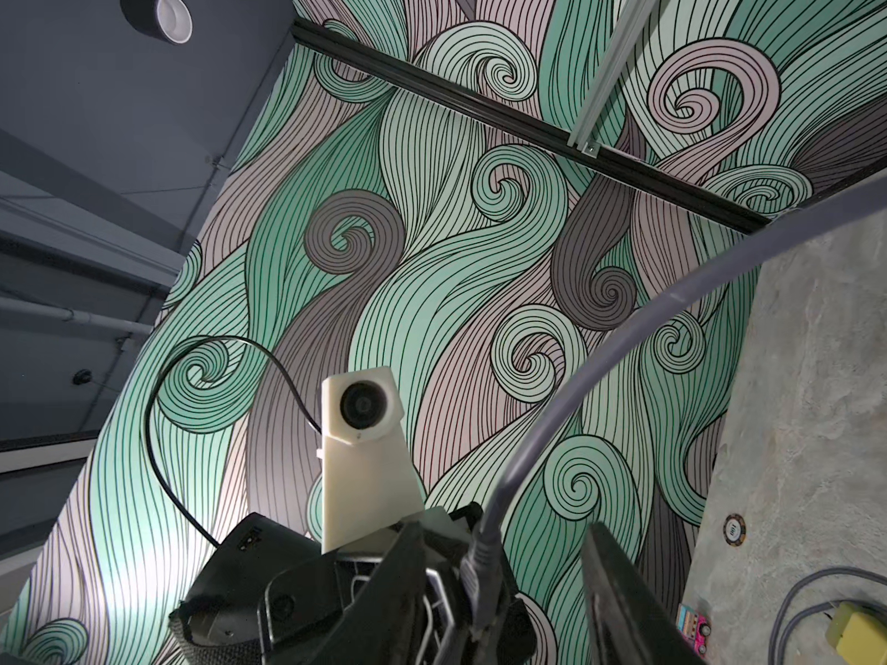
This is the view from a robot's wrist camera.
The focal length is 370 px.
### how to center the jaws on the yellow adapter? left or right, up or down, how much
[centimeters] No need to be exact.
31 centimeters to the right, 28 centimeters down.

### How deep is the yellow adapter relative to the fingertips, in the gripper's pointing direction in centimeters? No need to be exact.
11 centimeters.

